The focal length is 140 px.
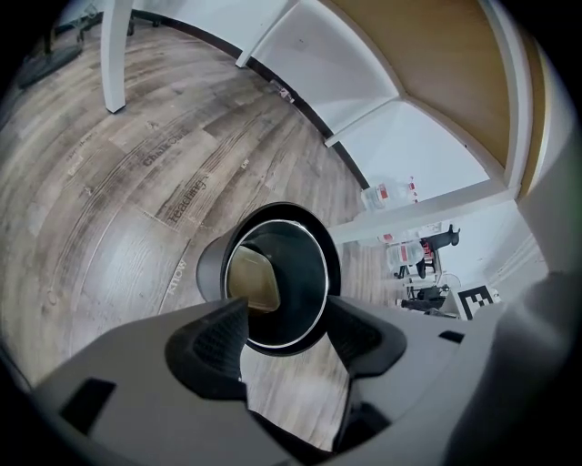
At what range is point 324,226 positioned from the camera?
0.272 metres

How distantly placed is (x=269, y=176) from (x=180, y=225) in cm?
40.3

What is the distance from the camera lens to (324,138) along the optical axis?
3.765 feet

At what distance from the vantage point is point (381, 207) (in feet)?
4.234

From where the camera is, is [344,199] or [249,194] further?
[344,199]

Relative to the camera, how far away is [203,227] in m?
0.367

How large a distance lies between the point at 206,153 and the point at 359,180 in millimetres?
1555

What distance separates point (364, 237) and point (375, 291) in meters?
1.035

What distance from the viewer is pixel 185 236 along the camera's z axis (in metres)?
0.329

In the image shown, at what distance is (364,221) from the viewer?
449 mm

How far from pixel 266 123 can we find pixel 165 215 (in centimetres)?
69.9

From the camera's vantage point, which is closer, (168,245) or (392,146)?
(168,245)

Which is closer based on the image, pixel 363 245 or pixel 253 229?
pixel 253 229

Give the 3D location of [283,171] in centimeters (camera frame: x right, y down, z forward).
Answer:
(-4.2, -29.6, 64.8)

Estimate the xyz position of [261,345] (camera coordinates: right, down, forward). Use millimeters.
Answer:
(-41, 155, 156)

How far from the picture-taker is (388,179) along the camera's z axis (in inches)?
51.39

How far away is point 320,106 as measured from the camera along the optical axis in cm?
92.9

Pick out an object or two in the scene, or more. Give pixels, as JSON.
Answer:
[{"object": "container", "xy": [250, 278]}]
